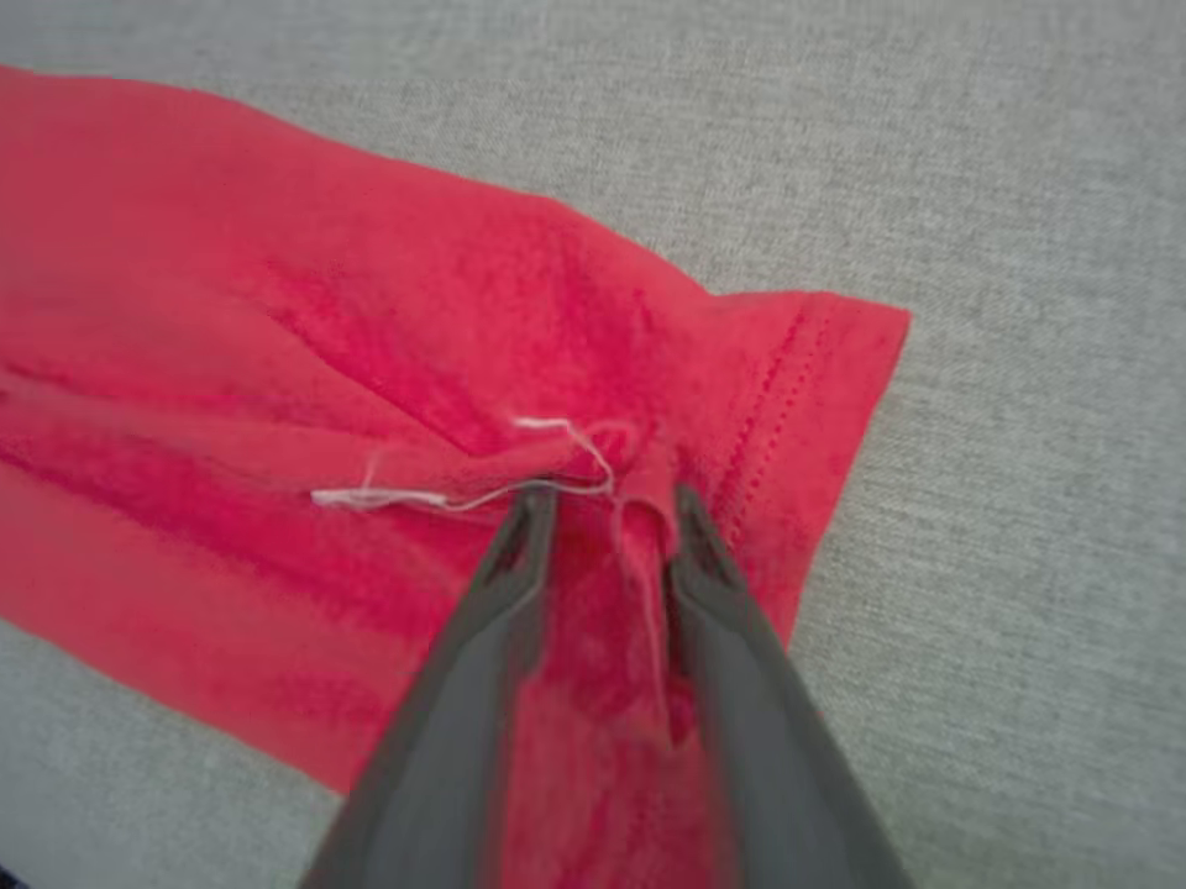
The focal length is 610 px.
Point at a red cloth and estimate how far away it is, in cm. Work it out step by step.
Position in the image: (183, 306)
Edge pixels: (179, 708), (355, 151)
Size in the image = sqrt((355 - 179)^2 + (708 - 151)^2) = 584 px
True size ≈ 13.5 cm
Depth = focal length * true size / size in the image = 610 * 13.5 / 584 = 14.1 cm
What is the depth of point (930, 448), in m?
0.110
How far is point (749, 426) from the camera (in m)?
0.107
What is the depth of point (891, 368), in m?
0.106
